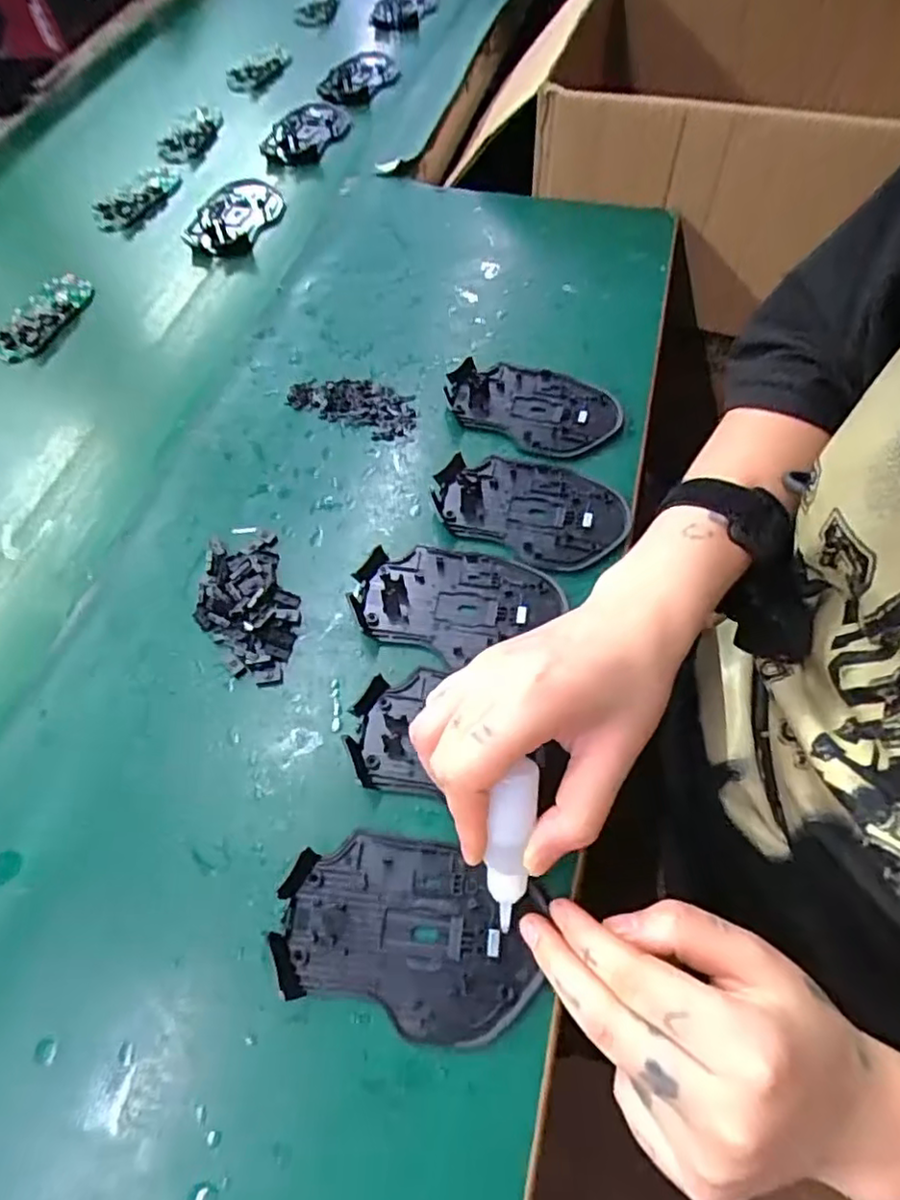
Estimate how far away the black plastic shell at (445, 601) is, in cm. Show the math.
Opposite edges: (373, 550), (563, 613)
Actual size ~ 11.1 cm
Size in the image = sqrt((563 - 373)**2 + (613 - 550)**2) = 200 px
Focal length ~ 640 px
Distance = focal length * actual size / size in the image = 640 * 11.1 / 200 = 35.5 cm
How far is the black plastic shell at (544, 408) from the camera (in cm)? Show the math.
Opposite edges: (444, 387), (620, 431)
Actual size ~ 12.2 cm
Size in the image = sqrt((620 - 444)**2 + (431 - 387)**2) = 181 px
Distance = focal length * actual size / size in the image = 640 * 12.2 / 181 = 43.1 cm
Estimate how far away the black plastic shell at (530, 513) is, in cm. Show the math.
Opposite edges: (437, 473), (621, 546)
Actual size ~ 12.1 cm
Size in the image = sqrt((621 - 437)**2 + (546 - 473)**2) = 198 px
Distance = focal length * actual size / size in the image = 640 * 12.1 / 198 = 39.1 cm
